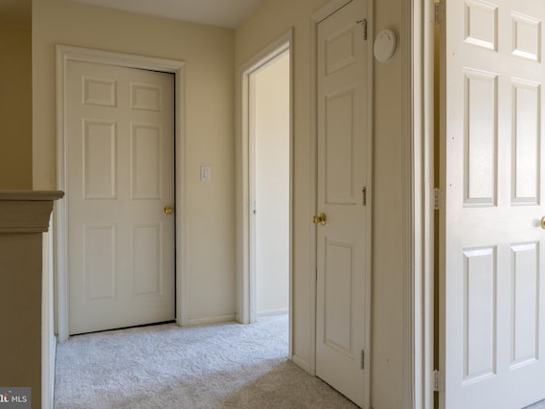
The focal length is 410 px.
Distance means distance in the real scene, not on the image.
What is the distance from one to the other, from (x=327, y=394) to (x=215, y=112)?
2191 mm

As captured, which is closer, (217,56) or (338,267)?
(338,267)

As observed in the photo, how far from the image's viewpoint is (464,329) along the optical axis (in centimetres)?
175

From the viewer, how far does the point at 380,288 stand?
1838 mm

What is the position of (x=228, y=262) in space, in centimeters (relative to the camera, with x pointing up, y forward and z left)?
(-48, 335, 36)

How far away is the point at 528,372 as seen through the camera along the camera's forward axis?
195cm

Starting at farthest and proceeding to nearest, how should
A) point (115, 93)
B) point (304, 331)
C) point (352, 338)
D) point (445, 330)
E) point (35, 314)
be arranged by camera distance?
point (115, 93), point (304, 331), point (352, 338), point (445, 330), point (35, 314)

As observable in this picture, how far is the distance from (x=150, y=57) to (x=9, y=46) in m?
1.21

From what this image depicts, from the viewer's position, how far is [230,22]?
3.19 meters

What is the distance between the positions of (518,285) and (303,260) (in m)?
1.09

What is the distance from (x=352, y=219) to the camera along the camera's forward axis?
202 cm

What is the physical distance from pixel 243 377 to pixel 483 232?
144cm

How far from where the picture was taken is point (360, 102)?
77.3 inches

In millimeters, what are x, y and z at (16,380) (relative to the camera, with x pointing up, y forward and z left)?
(-405, 941, 587)

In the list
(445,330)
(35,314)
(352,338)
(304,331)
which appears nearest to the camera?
(35,314)

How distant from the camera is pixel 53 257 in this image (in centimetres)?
275

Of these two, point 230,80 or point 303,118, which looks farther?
point 230,80

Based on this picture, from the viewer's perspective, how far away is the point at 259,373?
2.34 m

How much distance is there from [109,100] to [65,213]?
0.88 metres

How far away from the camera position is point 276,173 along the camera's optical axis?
139 inches

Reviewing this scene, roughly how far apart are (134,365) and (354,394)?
1.30 meters

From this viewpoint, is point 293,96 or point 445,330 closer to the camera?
point 445,330

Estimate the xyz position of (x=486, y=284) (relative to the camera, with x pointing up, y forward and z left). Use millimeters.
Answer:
(-355, 1818, -943)
